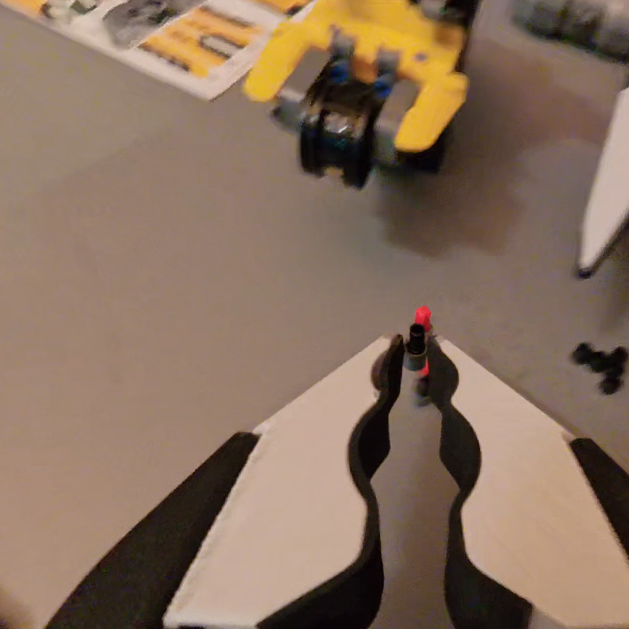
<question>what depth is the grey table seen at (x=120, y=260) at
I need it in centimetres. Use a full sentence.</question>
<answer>In camera coordinates, the grey table seen at (x=120, y=260) has a depth of 22.5 centimetres.</answer>
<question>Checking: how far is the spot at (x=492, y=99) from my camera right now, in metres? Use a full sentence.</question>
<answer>The spot at (x=492, y=99) has a depth from the camera of 0.320 metres.</answer>
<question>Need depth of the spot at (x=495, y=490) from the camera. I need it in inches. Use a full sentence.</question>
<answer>The camera is separated from the spot at (x=495, y=490) by 3.0 inches.</answer>
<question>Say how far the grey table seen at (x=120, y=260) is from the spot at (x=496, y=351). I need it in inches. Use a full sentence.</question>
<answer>The distance separating the grey table seen at (x=120, y=260) and the spot at (x=496, y=351) is roughly 6.2 inches.</answer>
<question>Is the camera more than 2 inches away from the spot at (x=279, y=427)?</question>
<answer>Yes.</answer>
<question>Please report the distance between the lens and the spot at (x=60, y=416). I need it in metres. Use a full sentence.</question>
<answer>Along the camera's viewing axis, the spot at (x=60, y=416) is 0.183 metres out.</answer>
